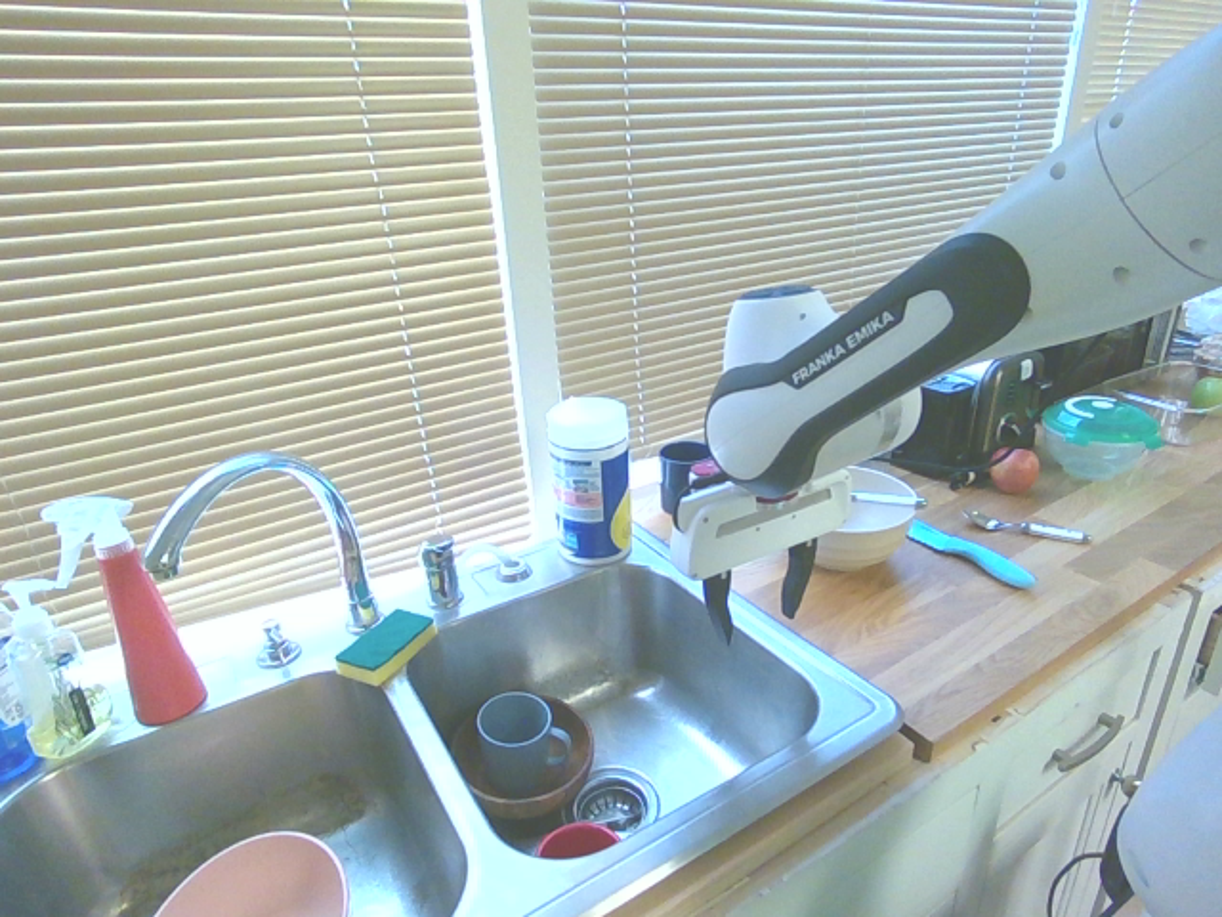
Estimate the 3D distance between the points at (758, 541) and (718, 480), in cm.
8.1
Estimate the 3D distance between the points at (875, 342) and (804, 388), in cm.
5.8
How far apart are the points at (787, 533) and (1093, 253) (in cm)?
40.0
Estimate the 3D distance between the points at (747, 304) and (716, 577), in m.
0.26
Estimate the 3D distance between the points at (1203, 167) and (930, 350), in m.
0.14
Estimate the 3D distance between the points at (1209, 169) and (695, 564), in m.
0.46
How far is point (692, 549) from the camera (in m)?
0.67
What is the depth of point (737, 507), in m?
0.68
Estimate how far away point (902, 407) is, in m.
0.57
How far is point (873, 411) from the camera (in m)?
0.47
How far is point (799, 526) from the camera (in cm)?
73.3
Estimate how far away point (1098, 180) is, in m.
0.37
